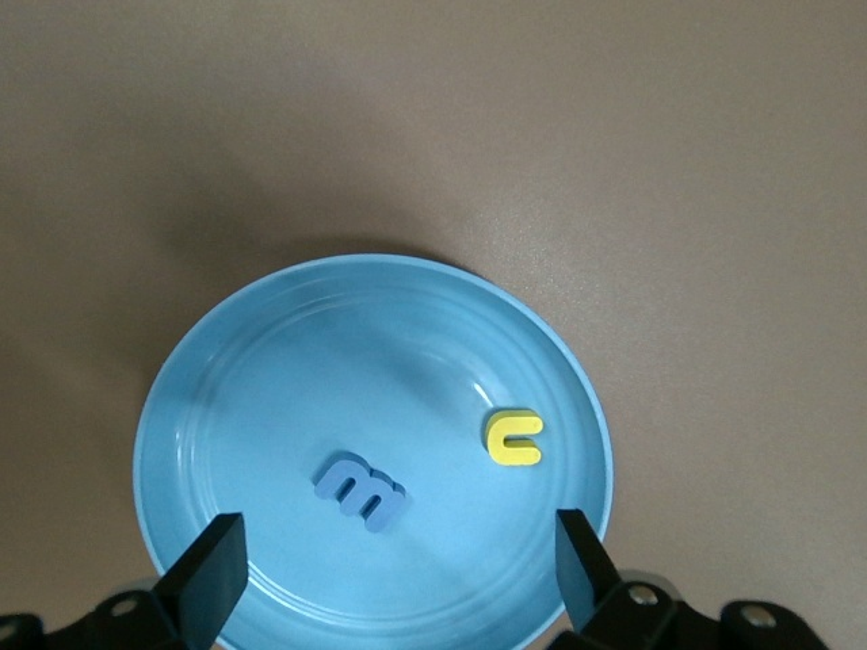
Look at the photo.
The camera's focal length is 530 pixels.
The forward offset of the blue plate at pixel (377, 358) from the gripper's fingertips along the gripper's axis is 3 inches.
Relative to the gripper, the blue plate is on the left.
